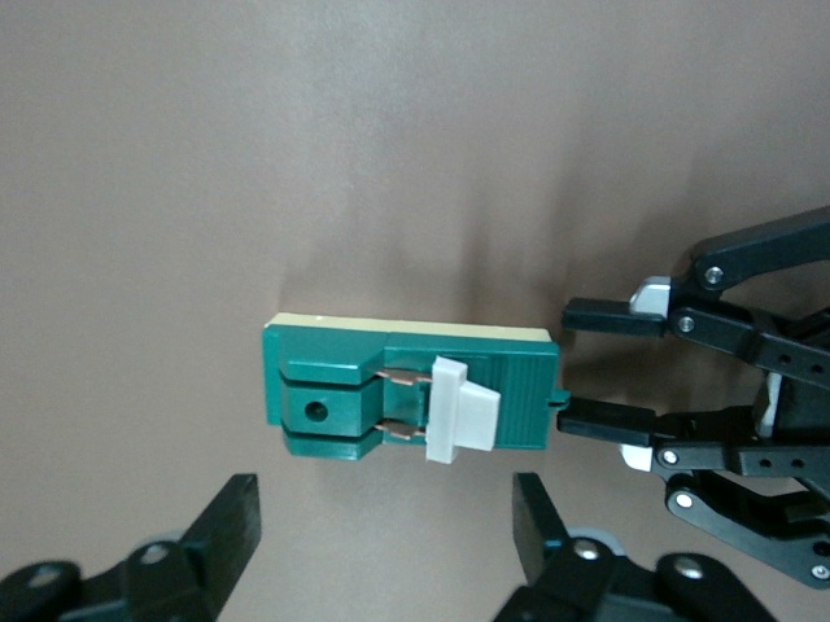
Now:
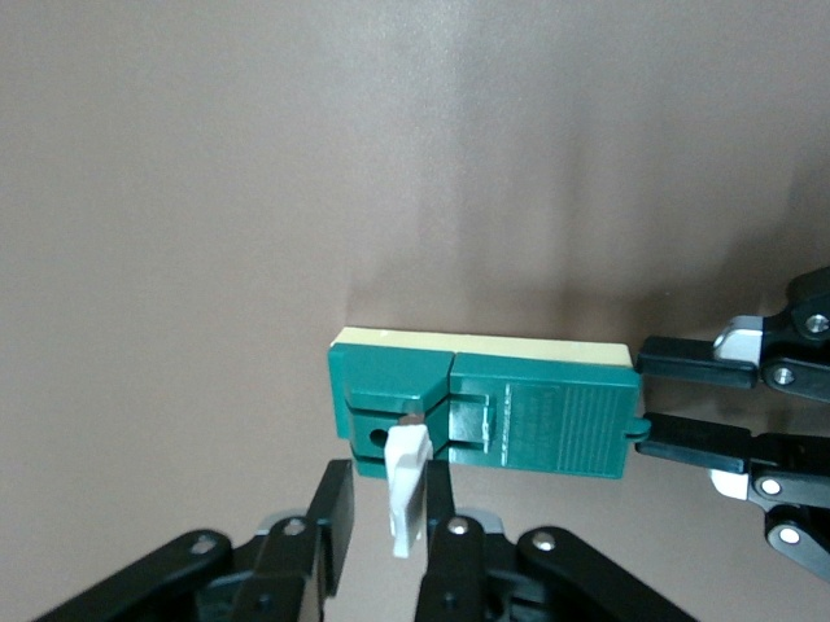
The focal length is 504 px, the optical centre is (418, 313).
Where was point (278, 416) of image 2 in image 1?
[201, 408]
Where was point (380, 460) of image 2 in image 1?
[314, 436]
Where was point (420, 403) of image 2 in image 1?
[358, 373]
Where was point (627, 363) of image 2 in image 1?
[547, 340]
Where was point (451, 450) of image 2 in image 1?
[385, 428]
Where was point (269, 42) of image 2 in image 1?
[214, 25]
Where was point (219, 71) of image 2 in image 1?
[160, 49]
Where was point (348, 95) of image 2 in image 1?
[292, 82]
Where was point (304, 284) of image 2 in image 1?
[237, 268]
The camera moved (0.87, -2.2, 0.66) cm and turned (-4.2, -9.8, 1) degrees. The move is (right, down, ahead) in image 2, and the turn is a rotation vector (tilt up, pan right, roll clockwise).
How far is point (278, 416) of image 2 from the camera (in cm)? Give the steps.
Same point in image 1: (201, 408)
Lens distortion: small
With the camera's turn undone = (201, 408) rotated by (4.2, 9.8, -1) degrees = (300, 369)
Disparity in y = 369 − 416 = -47 px
Pixels from centre = 369 − 313 = 56 px
Depth = (focal length × move down − pixels from centre × move ahead) / disparity = (504 × (-2.2) − 56 × 0.66) / (-47) = (-1108.8 − 36.96) / (-47) = -1145.76 / (-47) = 24.4 cm
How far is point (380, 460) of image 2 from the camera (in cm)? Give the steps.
Same point in image 1: (314, 436)
Lens distortion: small
With the camera's turn undone = (314, 436) rotated by (4.2, 9.8, -1) degrees = (404, 396)
Disparity in y = 396 − 460 = -64 px
Pixels from centre = 396 − 313 = 83 px
Depth = (focal length × move down − pixels from centre × move ahead) / disparity = (504 × (-2.2) − 83 × 0.66) / (-64) = (-1108.8 − 54.78) / (-64) = -1163.58 / (-64) = 18.2 cm
